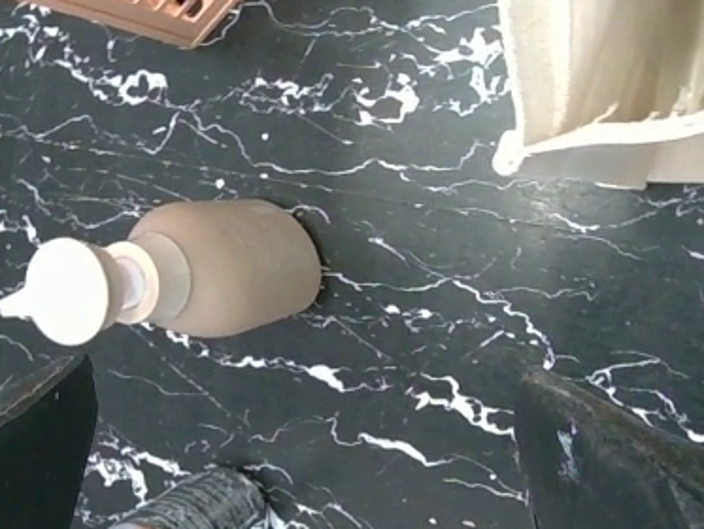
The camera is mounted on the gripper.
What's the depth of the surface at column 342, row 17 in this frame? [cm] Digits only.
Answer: 48
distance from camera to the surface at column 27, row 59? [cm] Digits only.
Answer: 58
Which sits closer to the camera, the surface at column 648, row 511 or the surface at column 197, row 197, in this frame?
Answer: surface at column 648, row 511
